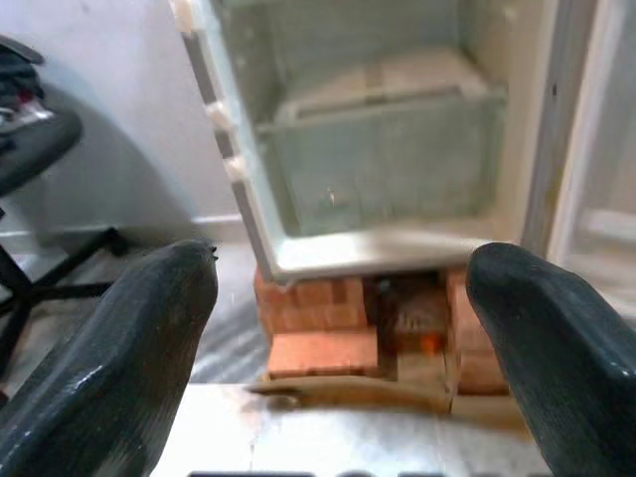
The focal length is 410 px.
[request] Let me know the depth of the point at [31, 329].
a) 72.7 inches b) 23.6 inches c) 41.5 inches
[reply] c) 41.5 inches
[request] How far apart are the point at [309, 191] and the point at [558, 302] in real space, point to point?
a) 42.6 inches b) 25.6 inches c) 117.6 inches d) 70.8 inches
[reply] b) 25.6 inches
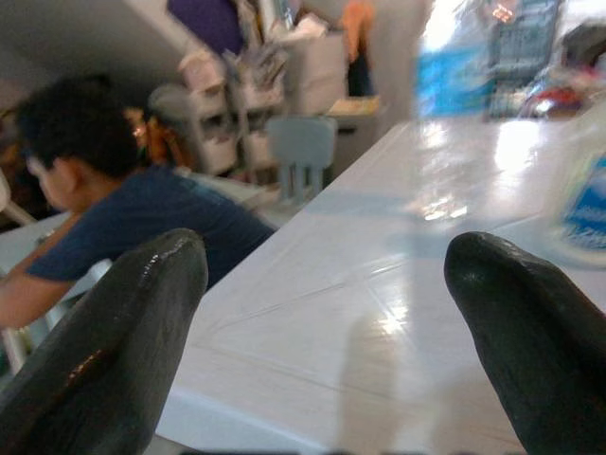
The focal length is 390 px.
[request] Let me know the depth of the point at [532, 210].
a) 26.1 inches b) 47.3 inches c) 14.4 inches d) 8.0 inches
[reply] c) 14.4 inches
[request] How far apart are the point at [278, 307] and the point at [340, 346] in real space, point to point?
a) 2.2 inches b) 4.0 inches
[reply] a) 2.2 inches
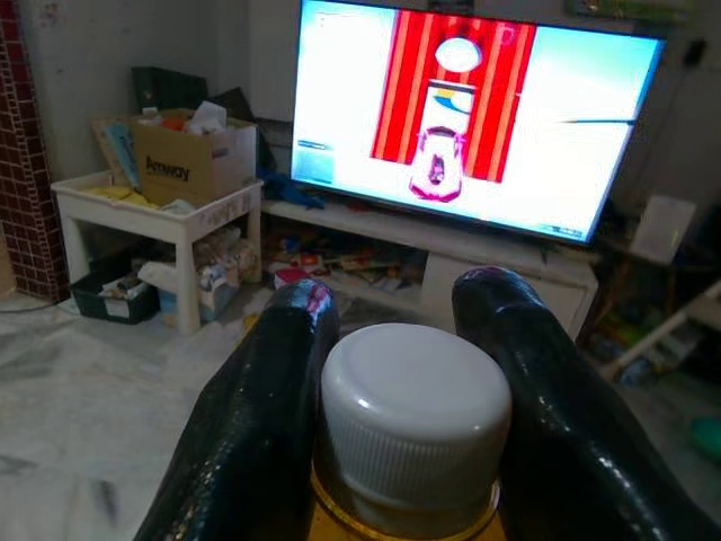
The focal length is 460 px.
[request] Let me know the depth of the point at [206, 392].
a) 9.6 inches b) 2.5 inches c) 4.9 inches
[reply] b) 2.5 inches
[request] How far apart are the point at [505, 118] and the point at [206, 392] in real space, point to point?
a) 58.8 inches b) 531.9 inches c) 122.5 inches d) 255.2 inches
[reply] a) 58.8 inches
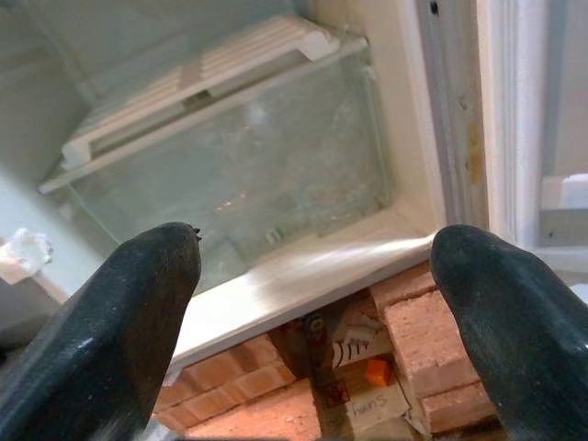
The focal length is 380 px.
[request] Let me know the depth of the point at [510, 201].
a) 6.1 inches b) 10.4 inches c) 3.6 inches
[reply] b) 10.4 inches
[request] How far apart are the point at [123, 162] and the point at [338, 343] in real space, point to point?
a) 37.6 inches b) 12.4 inches c) 18.0 inches d) 26.0 inches
[reply] c) 18.0 inches
